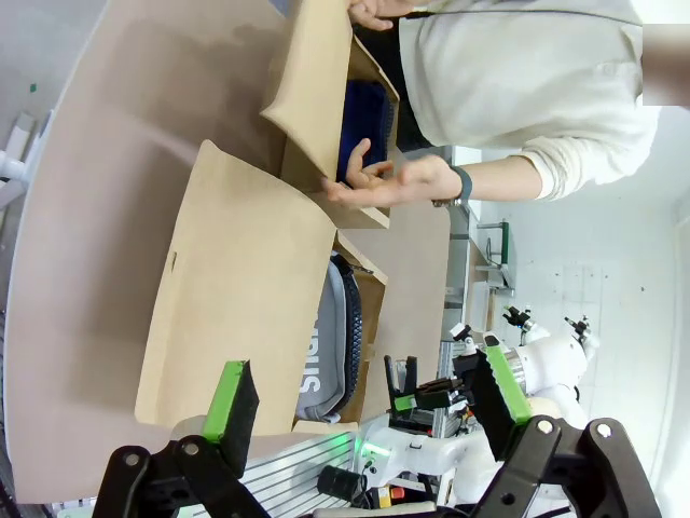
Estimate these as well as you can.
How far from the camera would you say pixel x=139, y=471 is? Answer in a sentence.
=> It's about 80 mm away.
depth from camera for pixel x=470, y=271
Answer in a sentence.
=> The camera is 2177 mm from pixel x=470, y=271.
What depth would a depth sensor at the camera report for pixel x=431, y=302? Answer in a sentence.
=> The camera is 1096 mm from pixel x=431, y=302.
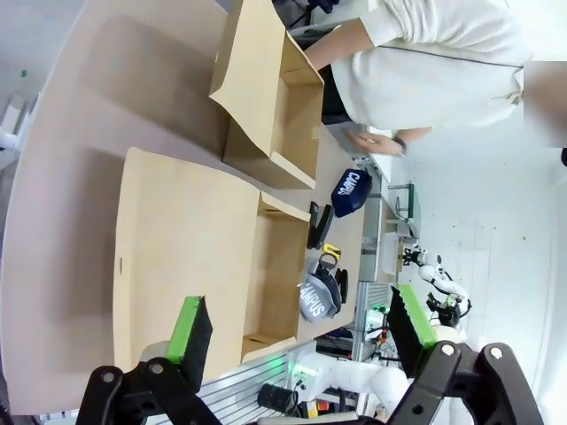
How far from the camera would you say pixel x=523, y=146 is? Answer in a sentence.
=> It's about 2759 mm away.
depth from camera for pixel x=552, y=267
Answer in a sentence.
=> The camera is 2474 mm from pixel x=552, y=267.
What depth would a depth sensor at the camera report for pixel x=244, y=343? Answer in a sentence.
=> The camera is 489 mm from pixel x=244, y=343.
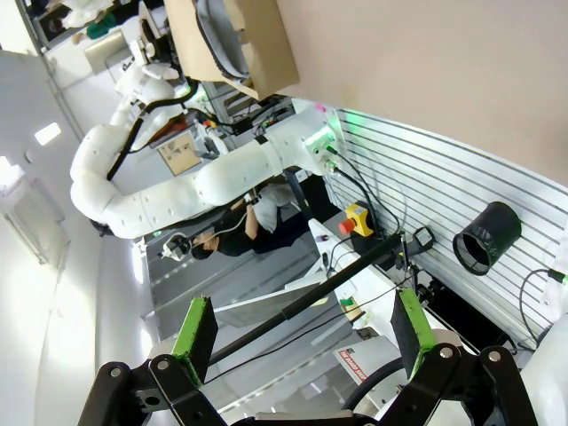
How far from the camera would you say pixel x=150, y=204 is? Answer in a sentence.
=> It's about 760 mm away.
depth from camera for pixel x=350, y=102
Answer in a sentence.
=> The camera is 455 mm from pixel x=350, y=102.
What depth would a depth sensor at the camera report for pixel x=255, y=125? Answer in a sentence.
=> The camera is 2612 mm from pixel x=255, y=125.
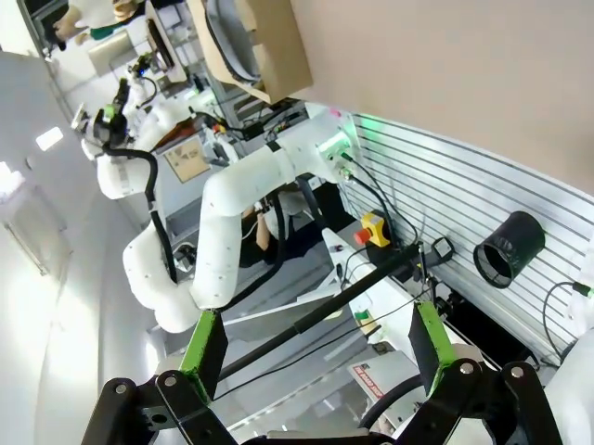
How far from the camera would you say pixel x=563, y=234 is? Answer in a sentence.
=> It's about 385 mm away.
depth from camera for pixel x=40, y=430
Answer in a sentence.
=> The camera is 1295 mm from pixel x=40, y=430.
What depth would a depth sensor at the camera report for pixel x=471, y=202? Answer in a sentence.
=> The camera is 563 mm from pixel x=471, y=202.
